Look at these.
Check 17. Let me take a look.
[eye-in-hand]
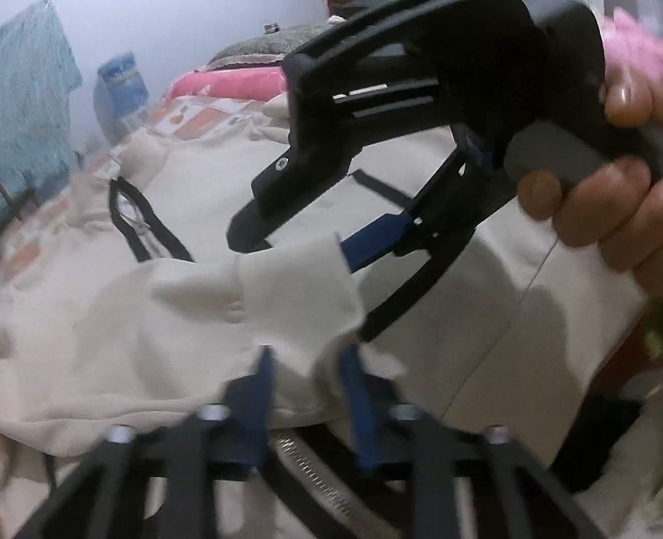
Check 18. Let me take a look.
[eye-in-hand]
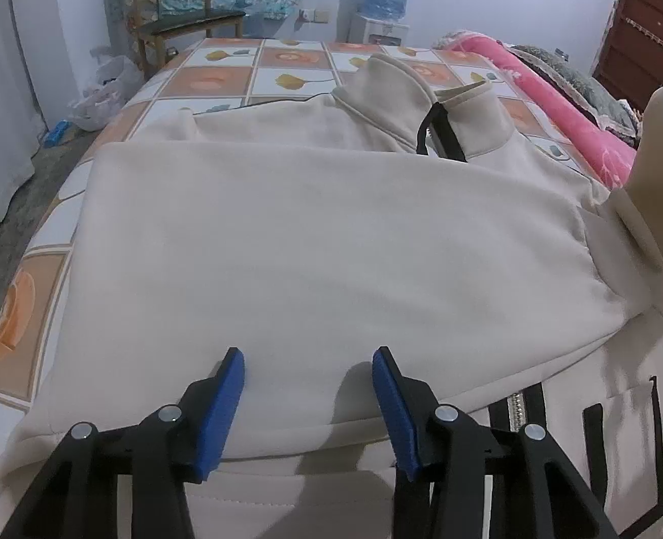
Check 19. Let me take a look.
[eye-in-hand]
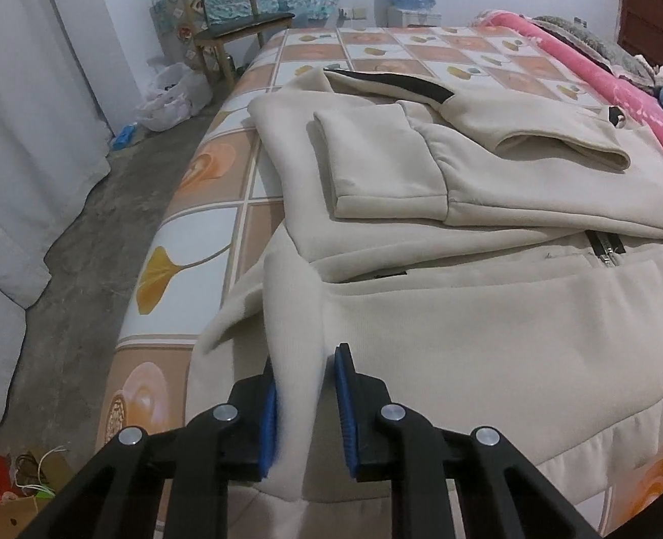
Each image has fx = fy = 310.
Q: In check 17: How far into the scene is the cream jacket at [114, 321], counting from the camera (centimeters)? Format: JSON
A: {"estimate_cm": 19.6}
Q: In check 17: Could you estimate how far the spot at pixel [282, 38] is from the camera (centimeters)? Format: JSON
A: {"estimate_cm": 64.3}
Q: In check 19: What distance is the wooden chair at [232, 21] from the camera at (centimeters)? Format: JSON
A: {"estimate_cm": 116.9}
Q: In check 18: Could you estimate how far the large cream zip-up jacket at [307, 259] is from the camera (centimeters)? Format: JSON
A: {"estimate_cm": 15.5}
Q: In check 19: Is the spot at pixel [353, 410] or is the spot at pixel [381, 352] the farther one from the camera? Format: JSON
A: {"estimate": "spot at pixel [381, 352]"}
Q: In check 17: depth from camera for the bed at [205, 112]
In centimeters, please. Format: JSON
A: {"estimate_cm": 50.2}
